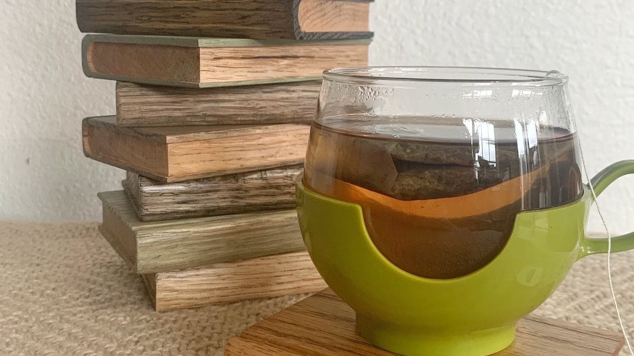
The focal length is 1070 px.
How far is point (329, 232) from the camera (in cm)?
34.8
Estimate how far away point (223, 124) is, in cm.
45.2
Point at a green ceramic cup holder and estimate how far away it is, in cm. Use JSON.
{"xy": [472, 294], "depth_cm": 33.4}
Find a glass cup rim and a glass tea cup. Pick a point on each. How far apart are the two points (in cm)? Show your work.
Glass cup rim: at (447, 75), depth ≈ 39.2 cm
Glass tea cup: at (451, 200), depth ≈ 33.1 cm
Gap across the image ≈ 4.2 cm
Depth gap = 39.2 - 33.1 = 6.1 cm
Total distance = √(gap across the image² + depth gap²) = √(4.2² + 6.1²) = 7.4 cm
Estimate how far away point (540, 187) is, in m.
0.339
